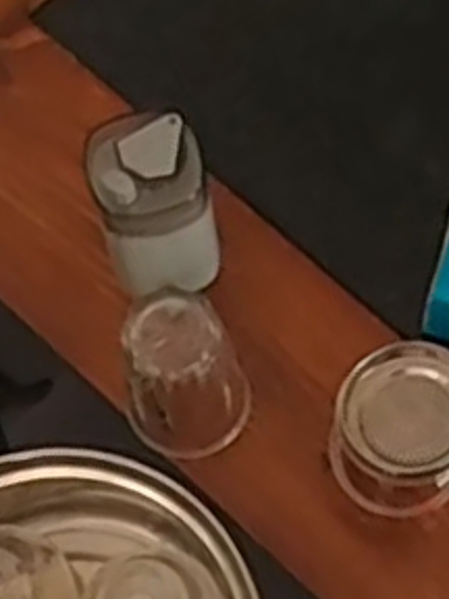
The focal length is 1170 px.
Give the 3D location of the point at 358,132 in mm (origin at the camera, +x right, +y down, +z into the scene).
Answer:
(71, -87, 626)

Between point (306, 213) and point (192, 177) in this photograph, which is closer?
point (192, 177)

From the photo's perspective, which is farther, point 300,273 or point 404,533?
point 300,273

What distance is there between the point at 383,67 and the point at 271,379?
19.1 centimetres

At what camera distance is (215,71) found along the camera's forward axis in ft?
2.144

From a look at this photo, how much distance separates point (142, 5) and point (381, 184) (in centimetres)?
17.5

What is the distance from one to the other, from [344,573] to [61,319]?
0.618 ft

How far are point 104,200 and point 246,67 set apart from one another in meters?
0.168

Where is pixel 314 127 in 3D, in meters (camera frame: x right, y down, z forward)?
(0.048, -0.089, 0.631)

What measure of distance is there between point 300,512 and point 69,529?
0.351 ft

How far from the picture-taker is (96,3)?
0.676 m

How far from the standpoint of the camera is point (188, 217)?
530 mm

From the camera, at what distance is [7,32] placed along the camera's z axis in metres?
0.664

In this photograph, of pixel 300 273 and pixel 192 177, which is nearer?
pixel 192 177

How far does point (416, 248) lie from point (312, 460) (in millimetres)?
124

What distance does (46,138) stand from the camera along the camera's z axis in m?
0.629

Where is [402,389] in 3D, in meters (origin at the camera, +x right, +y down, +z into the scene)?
(0.077, 0.039, 0.501)

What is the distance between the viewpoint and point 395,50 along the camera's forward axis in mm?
647

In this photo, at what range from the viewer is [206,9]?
668 mm

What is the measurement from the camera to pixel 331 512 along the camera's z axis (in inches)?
20.97

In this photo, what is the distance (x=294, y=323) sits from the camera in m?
0.580
